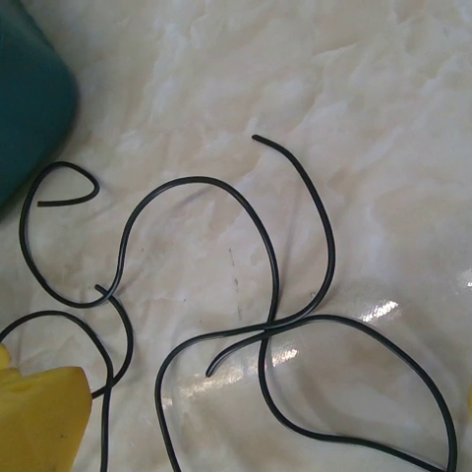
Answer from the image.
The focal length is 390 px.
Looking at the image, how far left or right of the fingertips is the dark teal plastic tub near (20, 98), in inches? Approximately 5.5 in left.
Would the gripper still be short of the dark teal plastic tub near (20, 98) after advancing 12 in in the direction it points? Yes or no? no
